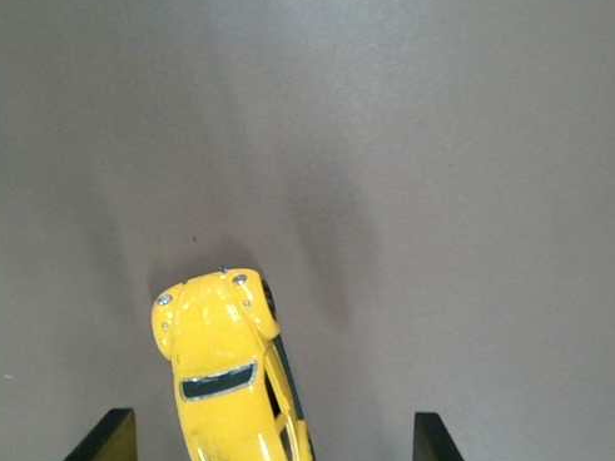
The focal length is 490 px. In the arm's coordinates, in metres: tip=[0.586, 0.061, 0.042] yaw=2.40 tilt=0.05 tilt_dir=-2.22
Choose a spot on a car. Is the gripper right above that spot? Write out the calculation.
Car: pixel (231, 391)
Going straight down, the gripper lands at: (283, 394)
Gap right in the picture ≈ -0.018 m
Gap up in the picture ≈ 0.005 m
Picture right, in the arm's axes = (cos(yaw), sin(yaw)) = (cos(2.40), sin(2.40)) = (-0.737, 0.675)
Picture up, in the arm's axes = (-sin(yaw), cos(yaw)) = (-0.675, -0.737)
Move = gap right × picture right + gap up × picture up = -0.018 × (-0.737, 0.675) + 0.005 × (-0.675, -0.737) = (0.010, -0.016) m
Target = tip + move = (0.586, 0.061) + (0.010, -0.016) = (0.596, 0.045) m
Distance to move = √(0.010² + (-0.016)²) = 0.019 m
Lined up (within 0.02 m)? 0.019 < 0.02, so yes
